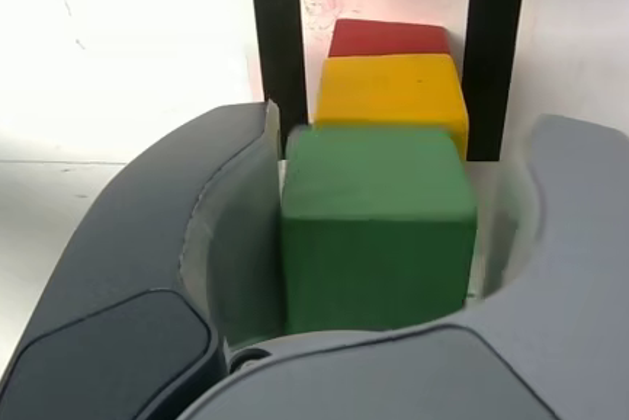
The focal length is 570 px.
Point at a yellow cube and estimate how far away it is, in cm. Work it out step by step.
Location: (413, 87)
Opposite edges: (322, 83), (465, 107)
Apparent span = sqrt((465 - 322)**2 + (107 - 83)**2) = 145 px
Actual span ~ 4.2 cm
Distance = focal length * actual span / apparent span = 570 * 4.2 / 145 = 16.5 cm
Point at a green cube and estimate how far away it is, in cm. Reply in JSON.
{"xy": [381, 276], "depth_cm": 11.4}
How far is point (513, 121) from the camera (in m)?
0.227
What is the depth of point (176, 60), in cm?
23.7
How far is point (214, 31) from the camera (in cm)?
22.7
